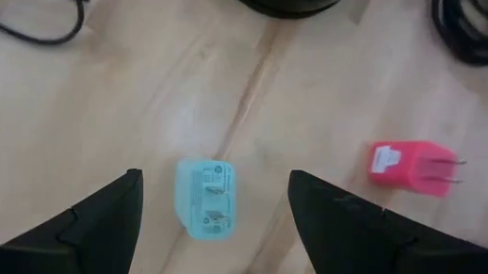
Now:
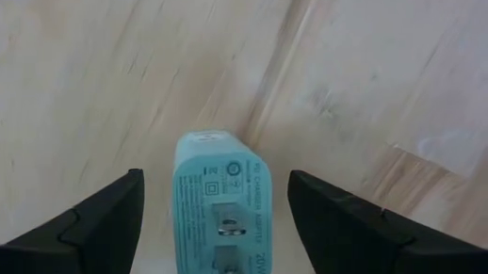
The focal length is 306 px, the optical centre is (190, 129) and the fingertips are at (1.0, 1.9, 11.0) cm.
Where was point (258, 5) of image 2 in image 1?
[227, 90]
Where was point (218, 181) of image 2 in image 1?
[210, 175]
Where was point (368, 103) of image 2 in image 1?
[286, 149]
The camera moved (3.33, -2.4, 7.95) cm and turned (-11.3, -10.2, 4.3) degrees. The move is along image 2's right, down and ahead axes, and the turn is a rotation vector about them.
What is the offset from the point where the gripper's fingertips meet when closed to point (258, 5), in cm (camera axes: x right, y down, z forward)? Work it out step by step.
Same point in image 1: (227, 90)
Lens distortion: small
With the camera's turn undone = (227, 90) rotated by (11.3, 10.2, -4.3) degrees = (282, 18)
Shift in x = 282 - 258 = 24 px
Pixels from centre = 282 - 190 = 92 px
Depth = (focal length · move right - pixels from centre · move ahead) / shift = (306 · 3.33 - 92 · 7.95) / 24 = (1018.98 - 731.4) / 24 = 287.58 / 24 = 12.0 cm
Right of the camera = (x - centre x) · depth / focal length = (258 - 190) · 12.0 / 306 = 2.7 cm
Down from the camera = (y - centre y) · depth / focal length = (5 - 129) · 12.0 / 306 = -4.9 cm
Offset = (right, down, depth) - fingertips = (2.7, -4.9, 12.0) - (1.0, 1.9, 11.0) = (1.7, -6.8, 1.0) cm
Is that point where the fingertips would close? no
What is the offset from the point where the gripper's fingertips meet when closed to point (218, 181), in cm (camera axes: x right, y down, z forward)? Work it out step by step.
Same point in image 1: (210, 175)
Lens distortion: small
With the camera's turn undone = (210, 175) rotated by (11.3, 10.2, -4.3) degrees = (267, 111)
Shift in y = 111 - 181 = -70 px
Pixels from centre = 111 - 129 = -18 px
Depth = (focal length · move down - pixels from centre · move ahead) / shift = (306 · (-2.4) - (-18) · 7.95) / (-70) = (-734.4 - (-143.1)) / (-70) = -591.3 / (-70) = 8.4 cm
Right of the camera = (x - centre x) · depth / focal length = (218 - 190) · 8.4 / 306 = 0.8 cm
Down from the camera = (y - centre y) · depth / focal length = (181 - 129) · 8.4 / 306 = 1.4 cm
Offset = (right, down, depth) - fingertips = (0.8, 1.4, 8.4) - (1.0, 1.9, 11.0) = (-0.2, -0.5, -2.6) cm
Is that point where the fingertips would close? maybe
